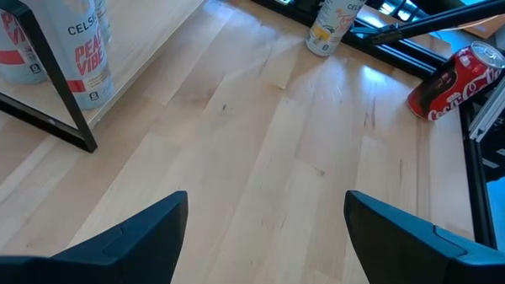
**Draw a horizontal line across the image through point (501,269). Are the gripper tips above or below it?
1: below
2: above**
2

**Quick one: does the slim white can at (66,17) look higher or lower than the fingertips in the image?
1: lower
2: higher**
2

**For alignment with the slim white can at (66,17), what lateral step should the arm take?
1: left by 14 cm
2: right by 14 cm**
1

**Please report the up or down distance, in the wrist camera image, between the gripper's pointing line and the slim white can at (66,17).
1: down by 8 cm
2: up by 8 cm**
2

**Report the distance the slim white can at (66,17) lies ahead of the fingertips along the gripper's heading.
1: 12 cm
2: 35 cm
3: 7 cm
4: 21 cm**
1

